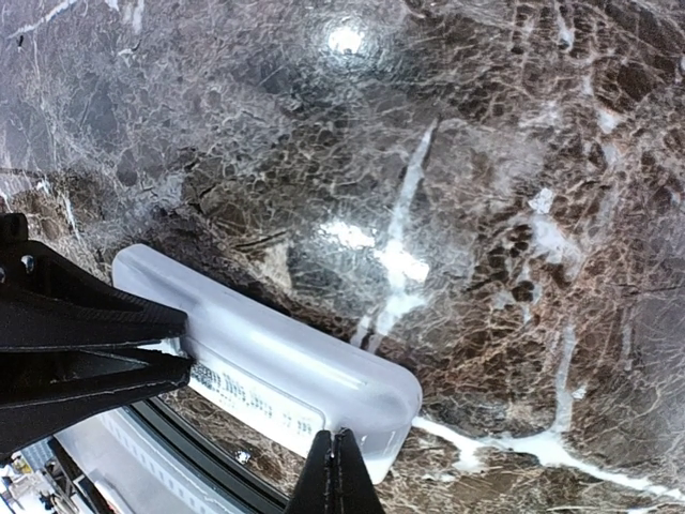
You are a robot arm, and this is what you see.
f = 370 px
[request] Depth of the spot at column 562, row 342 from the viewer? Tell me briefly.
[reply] Roughly 80 mm.
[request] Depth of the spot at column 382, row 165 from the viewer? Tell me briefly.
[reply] Roughly 89 mm.
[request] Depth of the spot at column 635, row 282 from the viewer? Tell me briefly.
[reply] Roughly 67 mm.
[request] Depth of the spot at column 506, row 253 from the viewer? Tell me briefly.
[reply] Roughly 81 mm.
